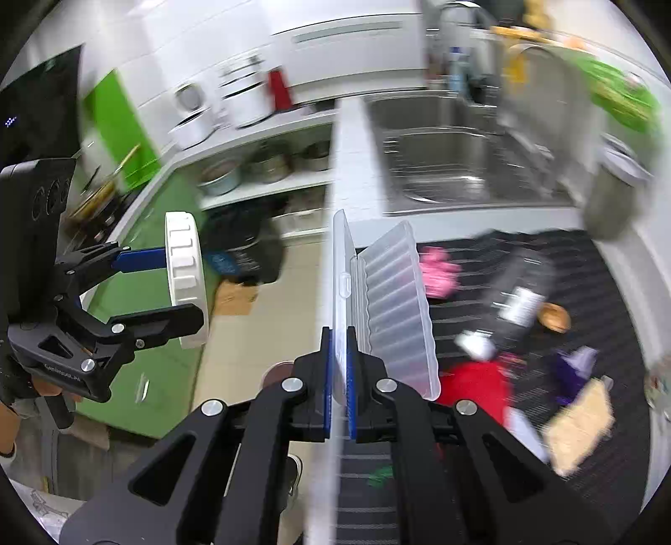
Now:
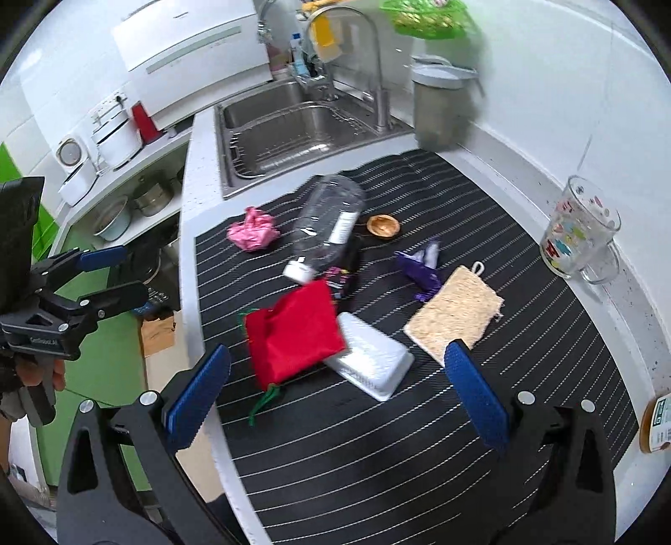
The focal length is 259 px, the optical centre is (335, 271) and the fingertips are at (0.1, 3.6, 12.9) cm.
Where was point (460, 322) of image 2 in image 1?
[583, 435]
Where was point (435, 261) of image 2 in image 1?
[590, 373]
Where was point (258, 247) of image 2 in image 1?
[439, 297]
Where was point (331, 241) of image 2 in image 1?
[516, 321]
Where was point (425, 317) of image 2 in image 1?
[563, 423]
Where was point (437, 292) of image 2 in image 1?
[575, 401]
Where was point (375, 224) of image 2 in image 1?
[544, 311]
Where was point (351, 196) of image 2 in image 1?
[542, 278]
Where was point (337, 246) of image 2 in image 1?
[520, 328]
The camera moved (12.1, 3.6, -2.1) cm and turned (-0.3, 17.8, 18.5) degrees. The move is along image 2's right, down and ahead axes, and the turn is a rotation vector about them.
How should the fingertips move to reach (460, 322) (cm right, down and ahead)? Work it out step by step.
In image 1: (583, 435)
Lens distortion: too large to triangulate
Depth ≈ 21.6 cm
Right of the camera ≈ 11.5 cm
Down from the camera ≈ 4.7 cm
From the fingertips = (right, down, depth) - fingertips = (11.5, 4.7, 21.6) - (0.1, 3.6, 12.9) = (11.4, 1.1, 8.7) cm
Between the fingers? no
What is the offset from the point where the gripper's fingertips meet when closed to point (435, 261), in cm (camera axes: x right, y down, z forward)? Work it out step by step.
In image 1: (590, 373)
Lens distortion: too large to triangulate
Depth ≈ 25.5 cm
Right of the camera ≈ 10.4 cm
Down from the camera ≈ -1.0 cm
From the fingertips = (right, down, depth) - fingertips = (10.4, -1.0, 25.5) - (0.1, 3.6, 12.9) = (10.3, -4.6, 12.6) cm
Between the fingers? no
